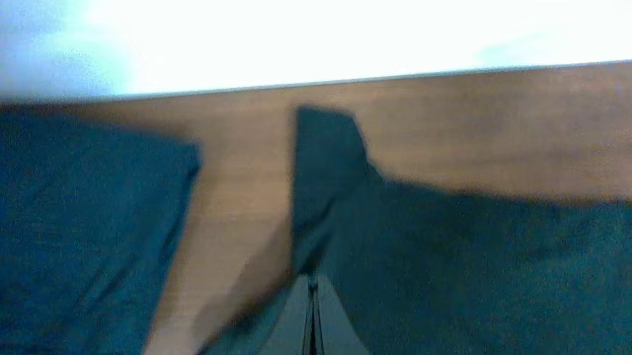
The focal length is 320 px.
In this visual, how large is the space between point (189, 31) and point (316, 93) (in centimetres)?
15.0

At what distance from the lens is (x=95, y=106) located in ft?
1.200

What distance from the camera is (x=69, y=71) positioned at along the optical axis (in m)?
0.313

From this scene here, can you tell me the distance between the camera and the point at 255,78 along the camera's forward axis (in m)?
0.357

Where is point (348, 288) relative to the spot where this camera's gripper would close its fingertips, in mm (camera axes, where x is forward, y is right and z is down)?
(229, 32, 78)

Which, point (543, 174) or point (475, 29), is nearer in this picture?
point (475, 29)

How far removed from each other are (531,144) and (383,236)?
20.0 centimetres

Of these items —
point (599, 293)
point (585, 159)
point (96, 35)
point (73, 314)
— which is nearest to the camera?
point (96, 35)

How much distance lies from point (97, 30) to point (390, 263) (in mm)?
339

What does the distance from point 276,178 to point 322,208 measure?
2.37 inches

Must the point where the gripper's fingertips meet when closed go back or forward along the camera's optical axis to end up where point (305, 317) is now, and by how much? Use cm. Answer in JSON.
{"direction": "back", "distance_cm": 2.7}

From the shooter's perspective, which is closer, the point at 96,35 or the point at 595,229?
the point at 96,35

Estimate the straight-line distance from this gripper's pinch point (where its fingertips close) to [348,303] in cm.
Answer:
24.8

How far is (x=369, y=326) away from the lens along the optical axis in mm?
320

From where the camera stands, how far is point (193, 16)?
0.831 feet

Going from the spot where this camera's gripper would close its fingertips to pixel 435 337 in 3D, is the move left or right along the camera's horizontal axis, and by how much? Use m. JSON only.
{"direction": "right", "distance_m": 0.120}

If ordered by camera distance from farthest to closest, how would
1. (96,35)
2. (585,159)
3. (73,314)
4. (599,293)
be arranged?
(585,159) > (599,293) > (73,314) > (96,35)

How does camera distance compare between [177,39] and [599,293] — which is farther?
[599,293]

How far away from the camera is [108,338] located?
280mm

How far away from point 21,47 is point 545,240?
53.1 centimetres

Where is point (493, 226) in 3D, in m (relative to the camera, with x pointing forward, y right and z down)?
(0.340, 0.188, 0.051)

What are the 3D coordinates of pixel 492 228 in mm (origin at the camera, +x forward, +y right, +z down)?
(339, 187, 53)

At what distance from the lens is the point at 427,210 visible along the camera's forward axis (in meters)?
0.344

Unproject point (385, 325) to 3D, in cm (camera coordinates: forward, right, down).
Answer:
(32.1, 6.9, 14.9)

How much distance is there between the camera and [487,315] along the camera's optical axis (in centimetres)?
32.3

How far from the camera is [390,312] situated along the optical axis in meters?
0.323
